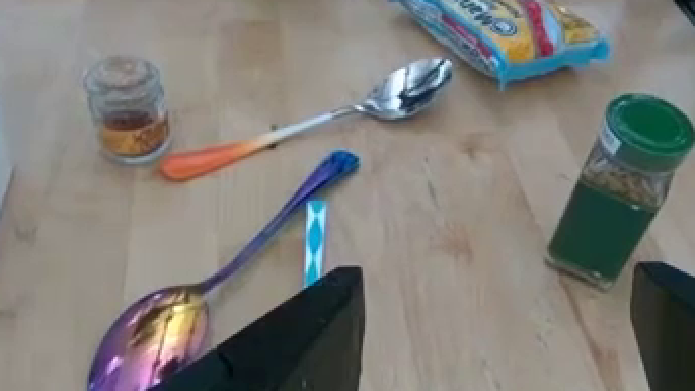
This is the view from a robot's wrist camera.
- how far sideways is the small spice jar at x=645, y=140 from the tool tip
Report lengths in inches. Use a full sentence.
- The off-center distance of the small spice jar at x=645, y=140 from the gripper centerline is 3 inches right.
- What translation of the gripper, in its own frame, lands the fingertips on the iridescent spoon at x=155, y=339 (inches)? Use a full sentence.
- In the end effector's own frame, reaching the iridescent spoon at x=155, y=339 takes a move of 5 inches left, 5 inches down and 6 inches forward.
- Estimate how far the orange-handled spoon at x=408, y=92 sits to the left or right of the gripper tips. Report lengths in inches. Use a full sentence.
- To line the gripper up with the orange-handled spoon at x=408, y=92, it needs to move 1 inch left.
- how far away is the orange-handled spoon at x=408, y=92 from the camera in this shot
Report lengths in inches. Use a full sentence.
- Judging by eye, the orange-handled spoon at x=408, y=92 is 18 inches from the camera.
